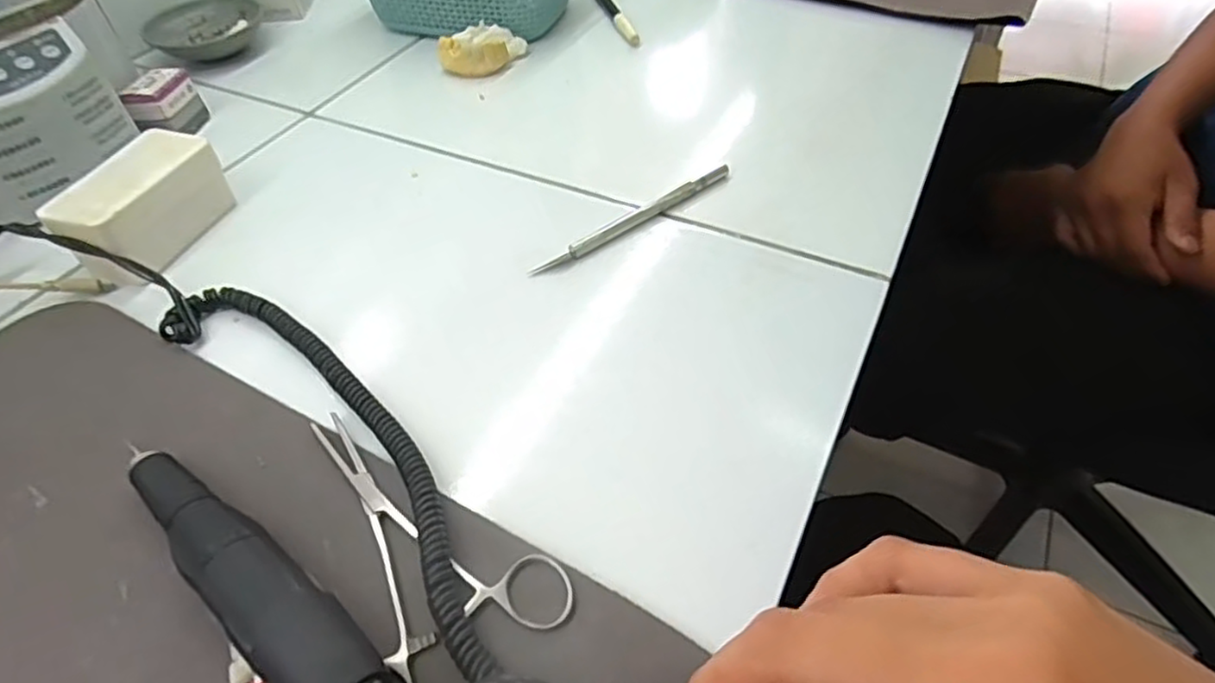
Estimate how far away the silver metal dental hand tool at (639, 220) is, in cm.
37.9
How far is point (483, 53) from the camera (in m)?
0.493
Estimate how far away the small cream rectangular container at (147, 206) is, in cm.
37.0
